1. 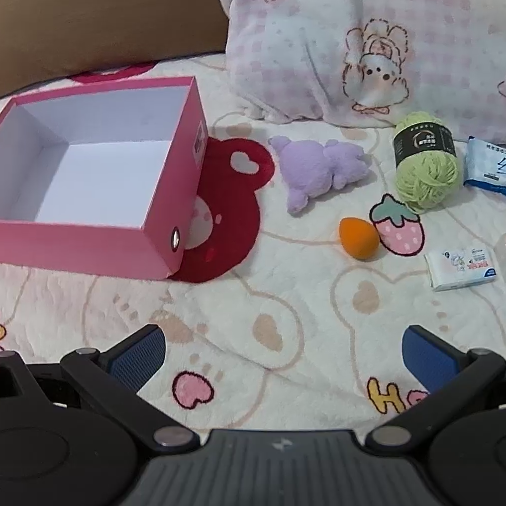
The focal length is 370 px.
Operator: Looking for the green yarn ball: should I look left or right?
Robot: right
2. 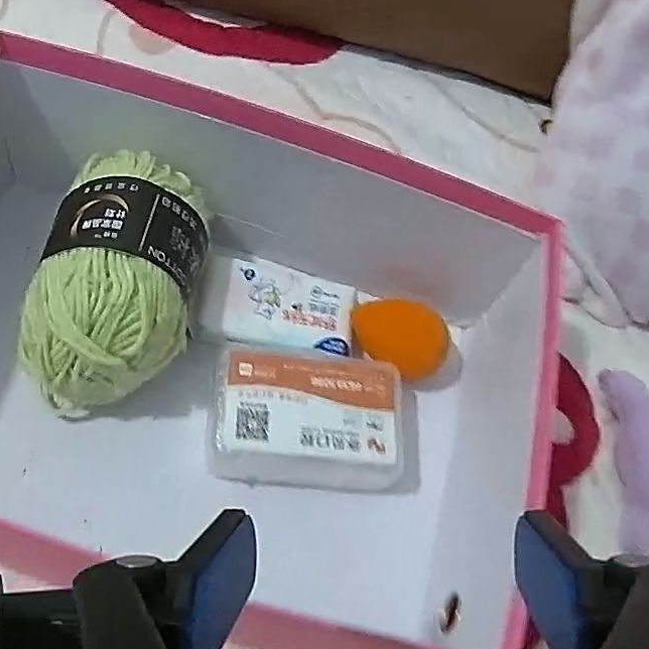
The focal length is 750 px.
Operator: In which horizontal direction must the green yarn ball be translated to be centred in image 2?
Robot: right
